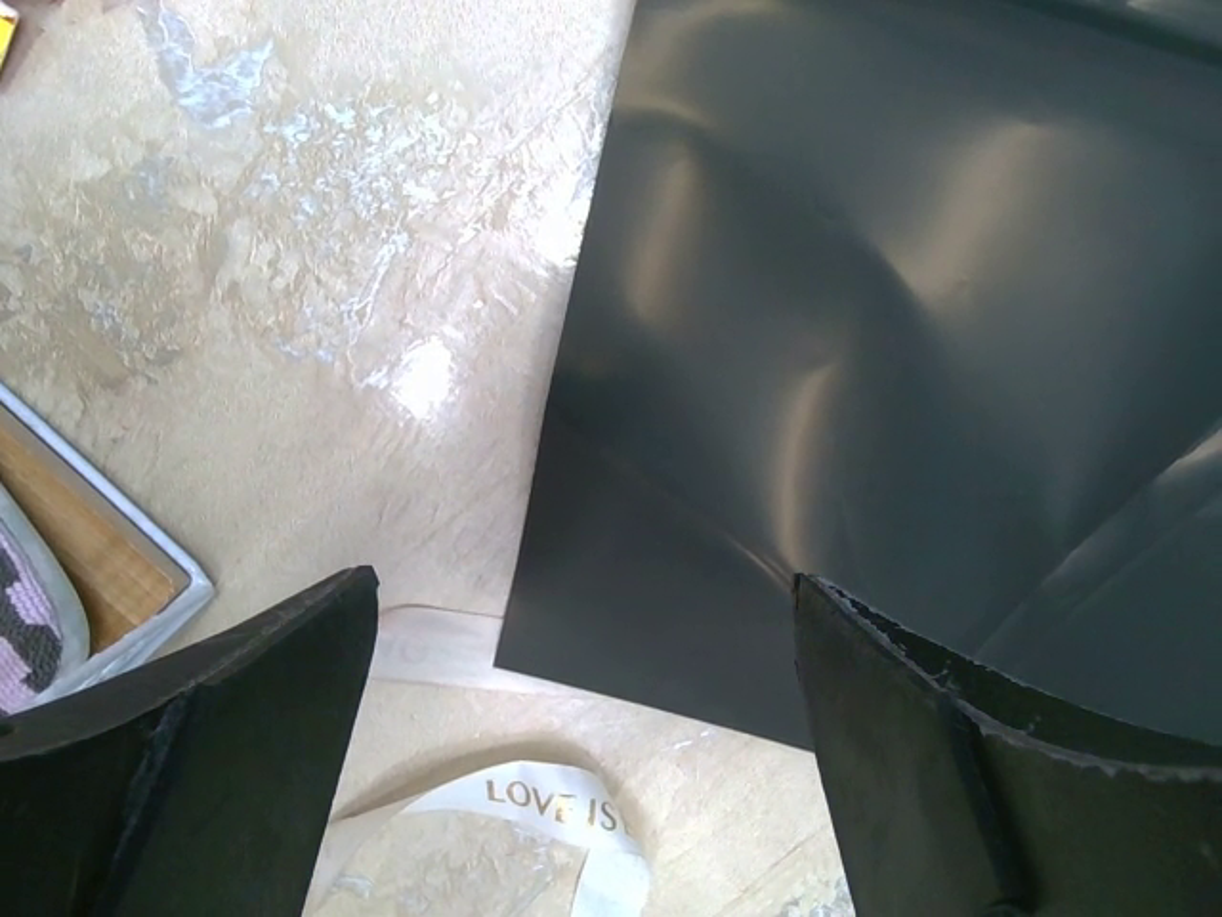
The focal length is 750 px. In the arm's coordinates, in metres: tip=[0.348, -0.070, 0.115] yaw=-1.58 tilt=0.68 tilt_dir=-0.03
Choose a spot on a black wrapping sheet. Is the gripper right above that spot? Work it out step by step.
Black wrapping sheet: pixel (892, 342)
Where the gripper would land: (588, 490)
Offset right in the image: about 0.100 m
Offset up in the image: about 0.050 m
Image right, in the arm's axes = (cos(yaw), sin(yaw)) = (cos(-1.58), sin(-1.58)) = (-0.009, -1.000)
Image up, in the arm's axes = (-sin(yaw), cos(yaw)) = (1.000, -0.009)
Move = offset right * image right + offset up * image up = 0.100 * (-0.009, -1.000) + 0.050 * (1.000, -0.009) = (0.049, -0.100) m
Target = tip + move = (0.348, -0.070) + (0.049, -0.100) = (0.397, -0.170) m
Length of the move = sqrt(0.049^2 + (-0.100)^2) = 0.111 m
Lined up (within 0.02 m)? 0.111 >= 0.02, so no
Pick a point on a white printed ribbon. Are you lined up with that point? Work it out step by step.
White printed ribbon: pixel (558, 801)
Where the gripper would land: (588, 490)
Offset right in the image: about -0.010 m
Offset up in the image: about -0.106 m
Image right, in the arm's axes = (cos(yaw), sin(yaw)) = (cos(-1.58), sin(-1.58)) = (-0.009, -1.000)
Image up, in the arm's axes = (-sin(yaw), cos(yaw)) = (1.000, -0.009)
Move = offset right * image right + offset up * image up = -0.010 * (-0.009, -1.000) + (-0.106) * (1.000, -0.009) = (-0.106, 0.011) m
Target = tip + move = (0.348, -0.070) + (-0.106, 0.011) = (0.242, -0.059) m
Length of the move = sqrt((-0.106)^2 + 0.011^2) = 0.107 m
Lined up (within 0.02 m)? 0.107 >= 0.02, so no
